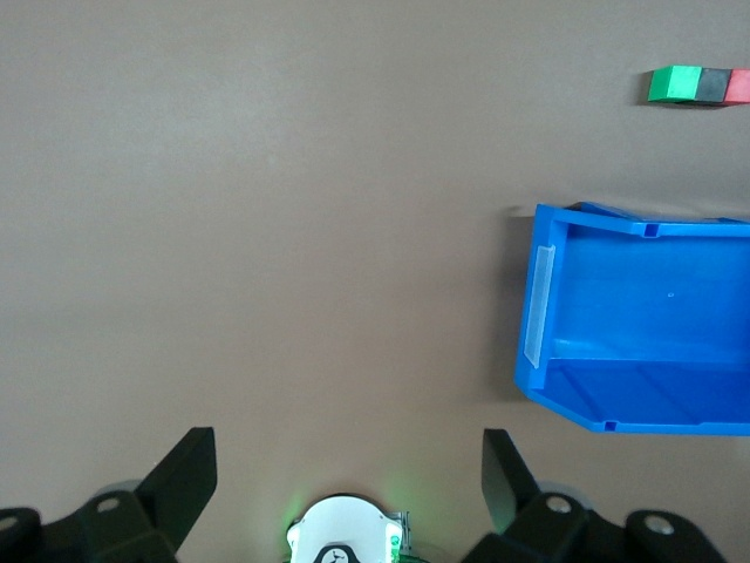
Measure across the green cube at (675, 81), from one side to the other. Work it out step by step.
Actual size ≈ 3.7 cm
Edges: (675, 66), (675, 101)
Apparent size = 101 − 66 = 35 px
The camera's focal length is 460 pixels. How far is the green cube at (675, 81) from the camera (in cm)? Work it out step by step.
Depth = focal length × actual size ÷ apparent size = 460 × 3.7 ÷ 35 = 48.6 cm
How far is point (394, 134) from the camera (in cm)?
56.0
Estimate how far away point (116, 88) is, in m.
0.551
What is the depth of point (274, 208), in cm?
59.1
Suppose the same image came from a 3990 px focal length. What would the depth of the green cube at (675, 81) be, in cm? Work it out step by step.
Depth = focal length × actual size ÷ apparent size = 3990 × 3.7 ÷ 35 = 421.8 cm
